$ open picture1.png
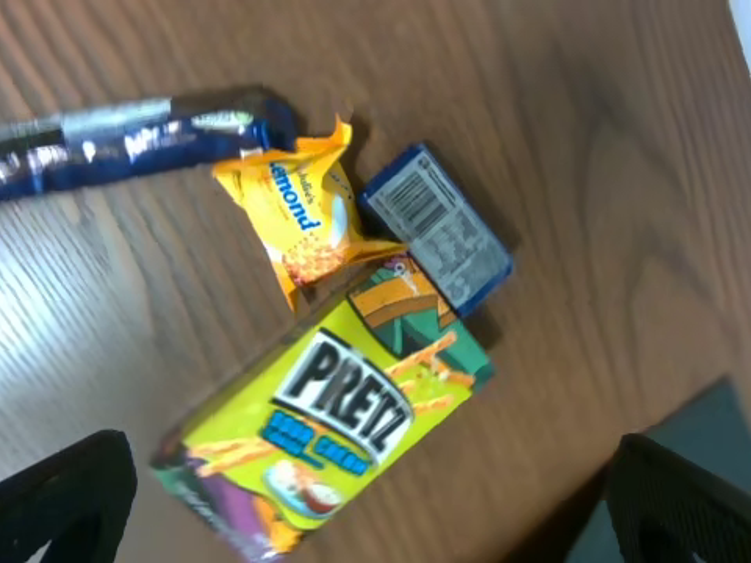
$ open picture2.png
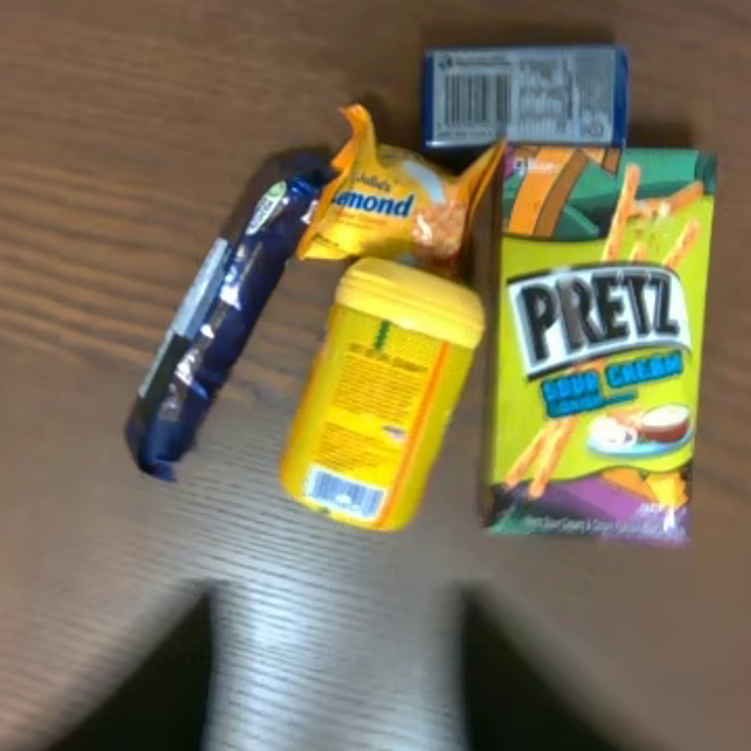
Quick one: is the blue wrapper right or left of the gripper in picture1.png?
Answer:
left
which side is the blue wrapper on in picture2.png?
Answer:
left
